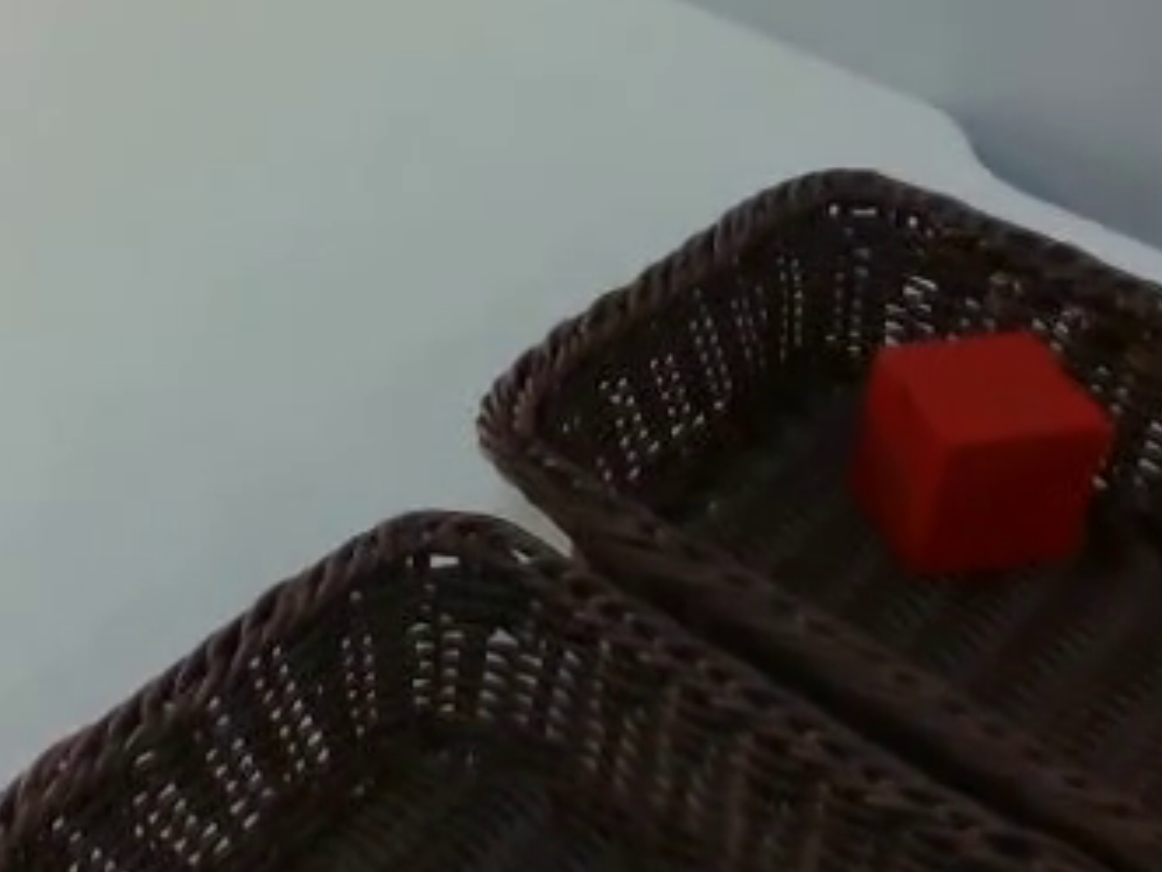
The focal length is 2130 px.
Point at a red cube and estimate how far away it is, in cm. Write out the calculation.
Position in the image: (985, 446)
Endpoints: (857, 463), (1112, 441)
Span in pixels = √((1112 − 857)² + (463 − 441)²) = 256 px
Actual span ≈ 7.1 cm
Depth = focal length × actual span / span in pixels = 2130 × 7.1 / 256 = 59.1 cm
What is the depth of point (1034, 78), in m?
0.80
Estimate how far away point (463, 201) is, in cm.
80.3
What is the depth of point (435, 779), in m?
0.57
